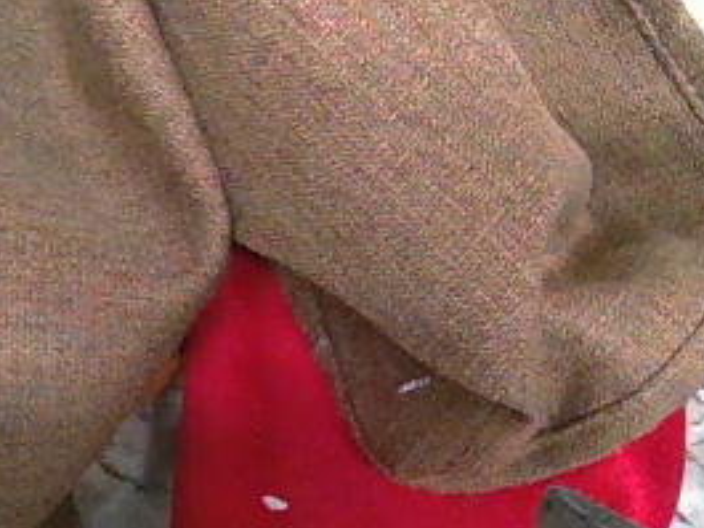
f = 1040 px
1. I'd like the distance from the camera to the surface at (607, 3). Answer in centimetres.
22.0 cm
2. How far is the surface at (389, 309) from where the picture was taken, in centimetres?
17.8 cm
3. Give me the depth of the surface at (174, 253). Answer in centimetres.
19.1 cm
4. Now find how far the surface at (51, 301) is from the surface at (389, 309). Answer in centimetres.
5.9 cm
